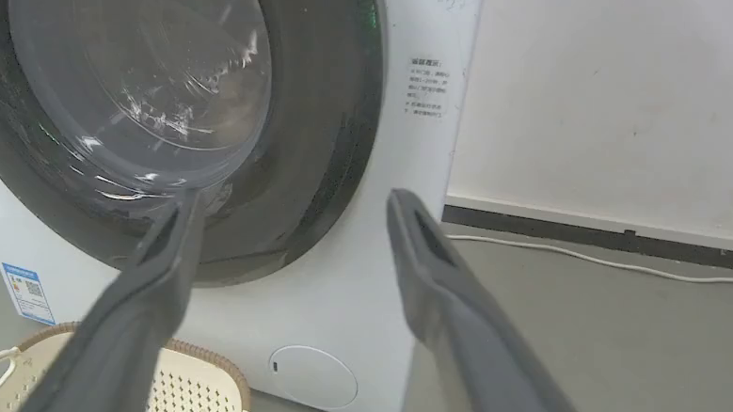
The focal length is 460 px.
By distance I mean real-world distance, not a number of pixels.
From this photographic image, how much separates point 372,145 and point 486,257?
2.269 feet

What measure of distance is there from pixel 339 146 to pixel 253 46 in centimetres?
14.0

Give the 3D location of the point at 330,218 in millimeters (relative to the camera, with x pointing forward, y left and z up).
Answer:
(392, 31, -10)

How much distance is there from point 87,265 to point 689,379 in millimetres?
890

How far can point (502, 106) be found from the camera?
920 mm

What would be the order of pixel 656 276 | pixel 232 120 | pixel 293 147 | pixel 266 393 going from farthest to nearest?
pixel 656 276 > pixel 266 393 > pixel 232 120 > pixel 293 147

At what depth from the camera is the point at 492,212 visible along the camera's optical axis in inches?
40.49

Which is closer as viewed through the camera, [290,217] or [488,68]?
[290,217]

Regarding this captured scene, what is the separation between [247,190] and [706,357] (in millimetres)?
792

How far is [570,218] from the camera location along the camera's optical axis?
1.005 metres

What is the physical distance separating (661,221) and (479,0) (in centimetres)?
82.2

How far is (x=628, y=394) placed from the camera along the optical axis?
742mm

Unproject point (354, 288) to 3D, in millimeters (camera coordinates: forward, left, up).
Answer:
(496, 15, -86)

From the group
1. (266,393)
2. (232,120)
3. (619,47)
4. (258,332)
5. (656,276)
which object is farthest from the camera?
(656,276)

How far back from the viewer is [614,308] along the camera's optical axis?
2.928ft

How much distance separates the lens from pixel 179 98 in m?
0.463

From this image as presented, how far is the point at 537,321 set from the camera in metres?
0.848

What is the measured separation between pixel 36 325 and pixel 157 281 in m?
0.817

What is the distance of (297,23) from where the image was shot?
0.329 meters

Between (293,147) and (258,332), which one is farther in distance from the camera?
(258,332)

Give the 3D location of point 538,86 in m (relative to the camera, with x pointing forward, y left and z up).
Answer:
(0.890, -0.309, 0.220)

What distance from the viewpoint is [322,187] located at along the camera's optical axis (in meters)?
0.380

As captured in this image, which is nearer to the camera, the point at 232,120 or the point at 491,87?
the point at 232,120
